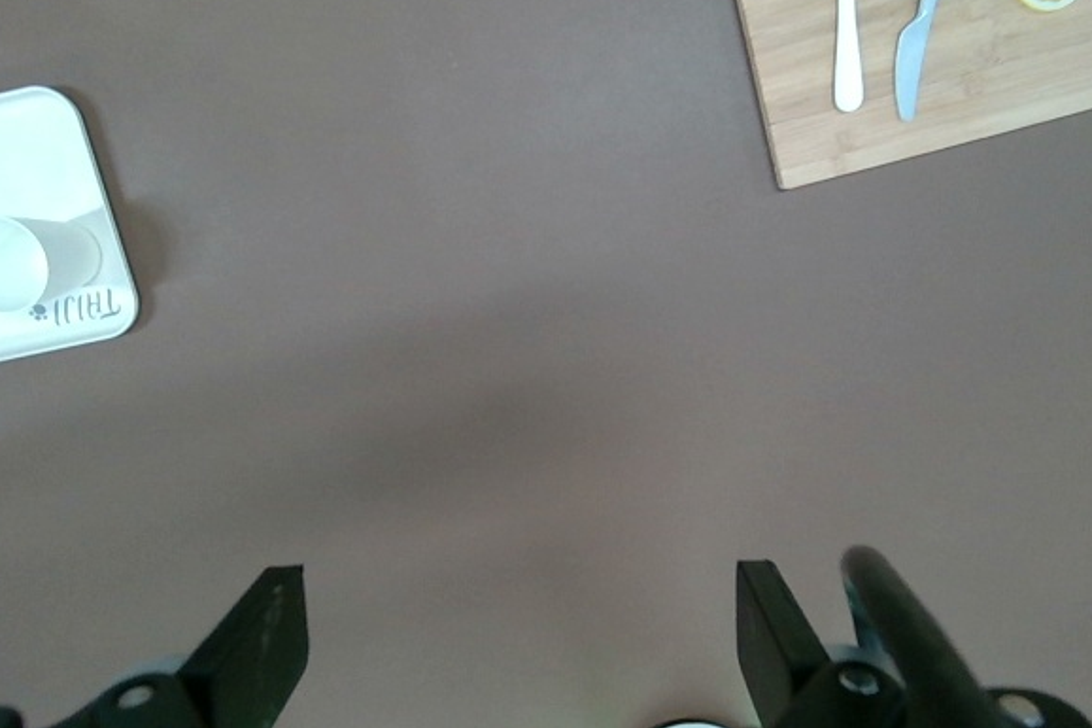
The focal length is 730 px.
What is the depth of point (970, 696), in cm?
9.4
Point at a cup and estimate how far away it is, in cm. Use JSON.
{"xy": [17, 261], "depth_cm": 57.7}
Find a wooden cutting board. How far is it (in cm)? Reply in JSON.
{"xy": [1011, 67], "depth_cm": 59.6}
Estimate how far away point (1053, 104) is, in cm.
60.0
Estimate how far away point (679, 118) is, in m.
0.617
